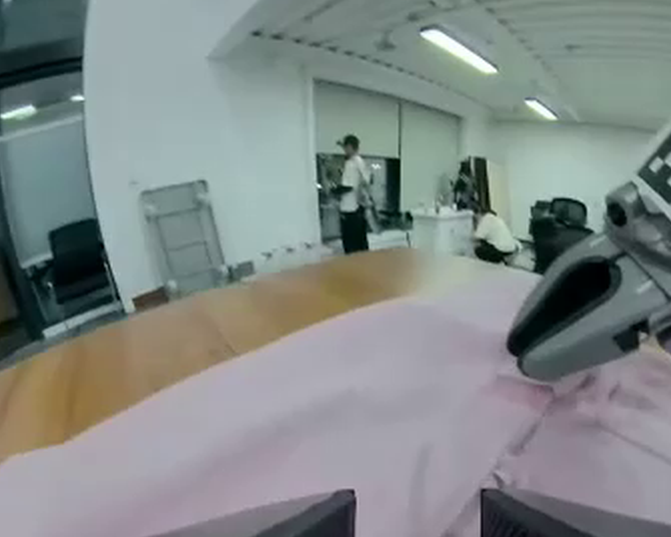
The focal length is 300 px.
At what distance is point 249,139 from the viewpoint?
3.385 m

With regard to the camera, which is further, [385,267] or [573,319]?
[385,267]

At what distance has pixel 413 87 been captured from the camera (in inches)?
180.34

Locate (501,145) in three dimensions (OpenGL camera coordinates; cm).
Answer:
(328.1, 275.2, -574.2)

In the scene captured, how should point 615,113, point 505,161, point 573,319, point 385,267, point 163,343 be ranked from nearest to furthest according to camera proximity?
point 573,319
point 163,343
point 385,267
point 615,113
point 505,161

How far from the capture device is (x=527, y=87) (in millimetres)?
3864

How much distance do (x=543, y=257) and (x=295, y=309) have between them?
2.328 metres

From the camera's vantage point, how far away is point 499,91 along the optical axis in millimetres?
4414

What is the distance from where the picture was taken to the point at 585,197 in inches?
181.16

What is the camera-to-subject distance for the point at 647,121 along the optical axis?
3.311 m

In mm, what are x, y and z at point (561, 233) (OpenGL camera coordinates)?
(1591, 338, -1837)

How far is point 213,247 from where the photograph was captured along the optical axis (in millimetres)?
3218

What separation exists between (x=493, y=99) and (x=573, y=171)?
6.632 feet

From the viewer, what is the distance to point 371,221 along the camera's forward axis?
4.050 metres

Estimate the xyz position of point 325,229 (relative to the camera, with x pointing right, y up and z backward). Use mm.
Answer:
(-138, 526, -4243)

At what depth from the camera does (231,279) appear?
3.468 meters

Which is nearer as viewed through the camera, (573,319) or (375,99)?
(573,319)

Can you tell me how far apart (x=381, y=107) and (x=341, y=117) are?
31.44 inches

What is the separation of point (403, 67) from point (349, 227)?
252.3 centimetres

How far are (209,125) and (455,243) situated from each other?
3.502 meters

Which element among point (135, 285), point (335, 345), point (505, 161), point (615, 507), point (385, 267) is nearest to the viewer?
point (615, 507)

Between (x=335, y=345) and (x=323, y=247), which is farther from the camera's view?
(x=323, y=247)

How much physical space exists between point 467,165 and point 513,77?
203.8cm
